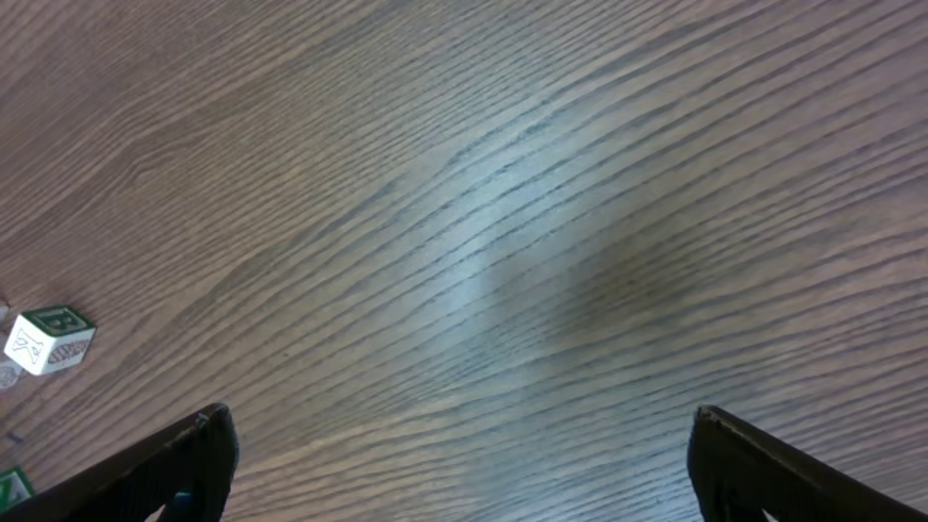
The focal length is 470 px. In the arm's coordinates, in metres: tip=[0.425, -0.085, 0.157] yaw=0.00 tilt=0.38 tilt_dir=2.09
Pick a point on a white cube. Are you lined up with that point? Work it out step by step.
White cube: at (52, 332)
Where the gripper would land: (519, 293)
Error right in the picture ≈ -0.290 m
Error up in the picture ≈ -0.034 m
Picture right, in the arm's axes = (cos(yaw), sin(yaw)) = (cos(0.00), sin(0.00)) = (1.000, 0.000)
Picture up, in the arm's axes = (-sin(yaw), cos(yaw)) = (0.000, 1.000)
Move = error right × picture right + error up × picture up = -0.290 × (1.000, 0.000) + (-0.034) × (0.000, 1.000) = (-0.290, -0.034) m
New position = tip + move = (0.425, -0.085) + (-0.290, -0.034) = (0.135, -0.119) m
Length of the move = √((-0.290)² + (-0.034)²) = 0.292 m
Lined up (within 0.02 m)? 0.292 ≥ 0.02, so no
